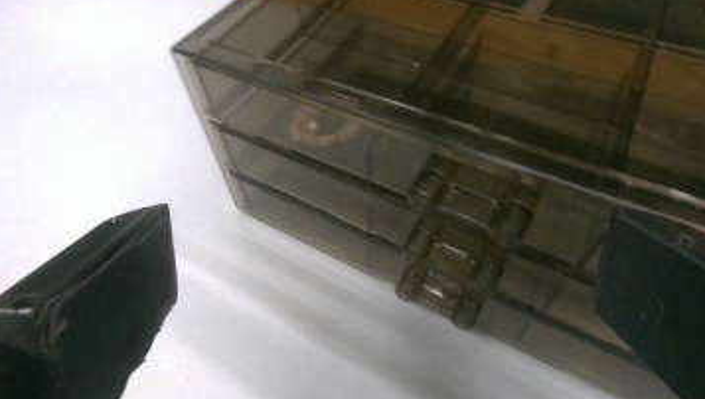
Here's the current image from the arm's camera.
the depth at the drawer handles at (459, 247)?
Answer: 152 millimeters.
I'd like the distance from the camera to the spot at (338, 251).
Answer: 208 millimeters.
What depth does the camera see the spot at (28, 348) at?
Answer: 54 millimeters.
